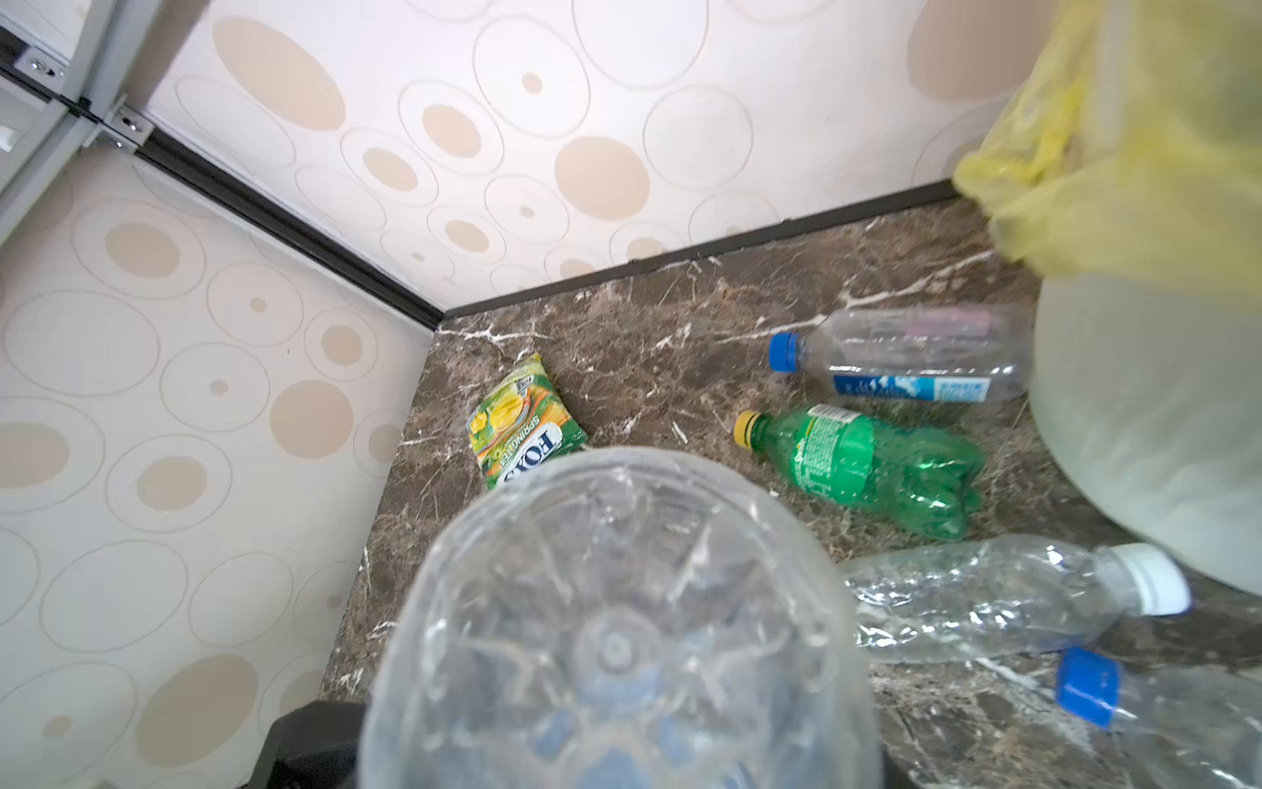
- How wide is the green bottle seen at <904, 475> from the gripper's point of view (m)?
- Approx. 0.057 m.
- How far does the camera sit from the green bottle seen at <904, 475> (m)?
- Approx. 0.263 m.
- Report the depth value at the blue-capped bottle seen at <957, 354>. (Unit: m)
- Approx. 0.285 m.
